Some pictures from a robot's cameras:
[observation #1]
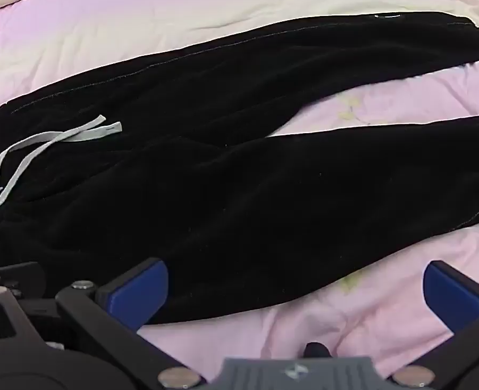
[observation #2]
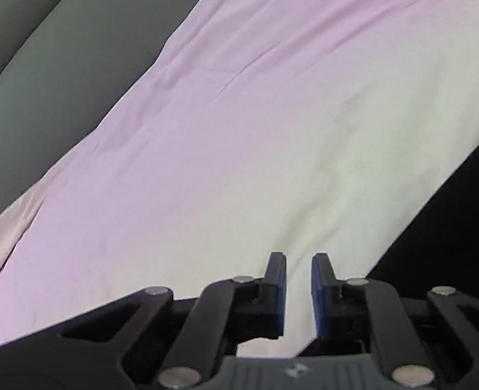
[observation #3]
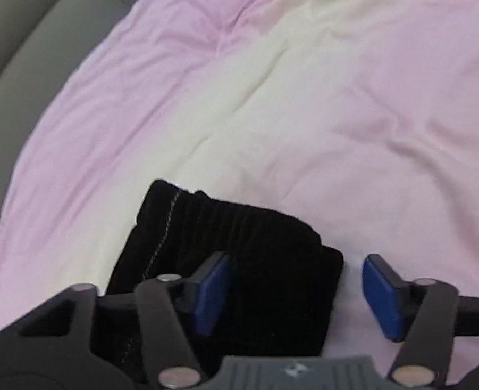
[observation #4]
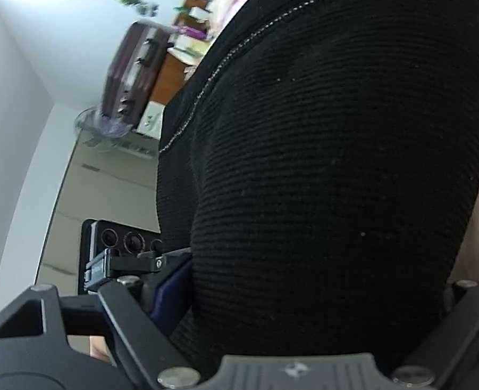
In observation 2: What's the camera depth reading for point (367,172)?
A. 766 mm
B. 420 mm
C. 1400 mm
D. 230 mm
D
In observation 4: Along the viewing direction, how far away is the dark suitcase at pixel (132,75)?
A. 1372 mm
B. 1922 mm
B
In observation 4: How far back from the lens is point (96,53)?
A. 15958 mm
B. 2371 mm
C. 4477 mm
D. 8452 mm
B
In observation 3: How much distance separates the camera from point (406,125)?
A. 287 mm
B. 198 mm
B
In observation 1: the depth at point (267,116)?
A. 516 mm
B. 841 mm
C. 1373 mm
A
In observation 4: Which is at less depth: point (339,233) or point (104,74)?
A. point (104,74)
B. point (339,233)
B
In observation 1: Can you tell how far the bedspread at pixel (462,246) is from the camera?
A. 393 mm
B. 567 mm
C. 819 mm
A
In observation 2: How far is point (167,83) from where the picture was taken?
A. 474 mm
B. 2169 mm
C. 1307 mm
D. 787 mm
A
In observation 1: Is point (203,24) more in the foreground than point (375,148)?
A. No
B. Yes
A
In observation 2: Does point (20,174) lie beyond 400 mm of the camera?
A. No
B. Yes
B
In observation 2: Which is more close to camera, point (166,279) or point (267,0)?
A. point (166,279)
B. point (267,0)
A
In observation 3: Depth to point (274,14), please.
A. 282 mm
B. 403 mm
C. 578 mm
B
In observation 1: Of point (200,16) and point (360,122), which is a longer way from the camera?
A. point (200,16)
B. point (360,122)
A
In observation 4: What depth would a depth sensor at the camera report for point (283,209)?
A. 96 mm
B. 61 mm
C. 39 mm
A
